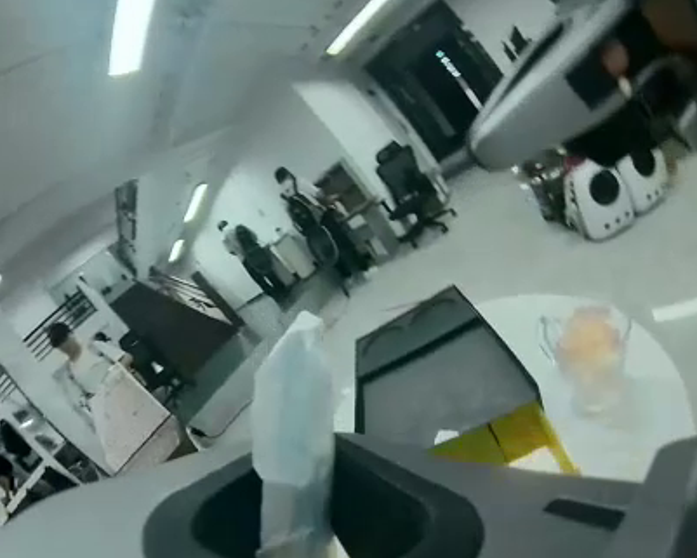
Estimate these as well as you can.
### Which is nearer to us in this shot, point column 171, row 80 or point column 223, row 82? Reply in plain English.
That's point column 171, row 80.

### Which is nearer to us in this shot, point column 329, row 155 or point column 537, row 247? Reply in plain English.
That's point column 537, row 247.

### Which is nearer to us in this shot, point column 115, row 397 or point column 485, row 334? Reply in plain English.
That's point column 485, row 334.

### Work out how far point column 428, row 346 is from the camera's viewpoint. Measure in m. Reply in plain English.
0.4 m.

### How far do you reckon point column 485, row 334 is from point column 115, row 397? Measure in m. Reply in plain English.
Somewhere around 2.1 m.

